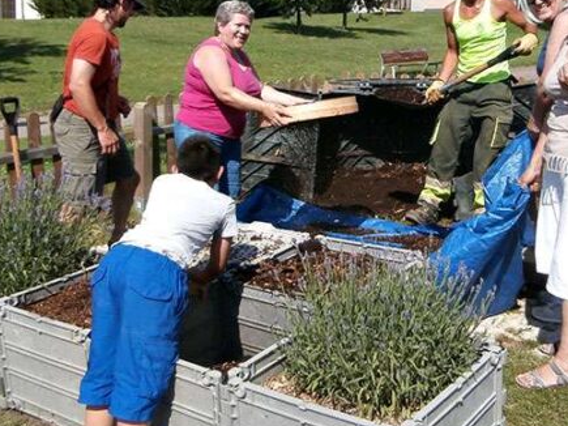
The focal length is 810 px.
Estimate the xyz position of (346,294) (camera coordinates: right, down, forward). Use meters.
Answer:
(0.23, 0.29, 2.94)

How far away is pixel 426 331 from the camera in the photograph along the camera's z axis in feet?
9.35

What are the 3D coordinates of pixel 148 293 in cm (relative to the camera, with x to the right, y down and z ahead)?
(-47, 28, 284)

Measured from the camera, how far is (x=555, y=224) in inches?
145

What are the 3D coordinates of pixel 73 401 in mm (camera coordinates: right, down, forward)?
(-865, 777, 3417)

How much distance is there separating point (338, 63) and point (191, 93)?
752 inches

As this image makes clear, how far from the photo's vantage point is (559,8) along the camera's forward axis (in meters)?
4.07

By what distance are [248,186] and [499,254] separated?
2366mm

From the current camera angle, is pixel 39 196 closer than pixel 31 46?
Yes

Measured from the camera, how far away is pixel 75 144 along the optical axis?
15.6 feet

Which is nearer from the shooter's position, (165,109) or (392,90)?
(392,90)

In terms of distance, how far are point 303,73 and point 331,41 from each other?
909 centimetres

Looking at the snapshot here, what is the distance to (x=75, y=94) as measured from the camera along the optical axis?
4.56 m

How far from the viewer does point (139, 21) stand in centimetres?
3034

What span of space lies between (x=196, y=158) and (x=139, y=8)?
81.4 inches

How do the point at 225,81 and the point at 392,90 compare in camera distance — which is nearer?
the point at 225,81

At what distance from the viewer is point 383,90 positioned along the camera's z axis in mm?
5994

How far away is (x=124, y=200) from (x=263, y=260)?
5.01 feet

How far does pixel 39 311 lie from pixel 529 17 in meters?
2.88

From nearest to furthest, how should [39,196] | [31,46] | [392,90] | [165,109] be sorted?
[39,196] < [392,90] < [165,109] < [31,46]

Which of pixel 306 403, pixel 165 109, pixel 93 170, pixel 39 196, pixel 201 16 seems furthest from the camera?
pixel 201 16

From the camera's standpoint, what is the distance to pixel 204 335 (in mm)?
3883

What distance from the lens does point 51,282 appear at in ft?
12.8
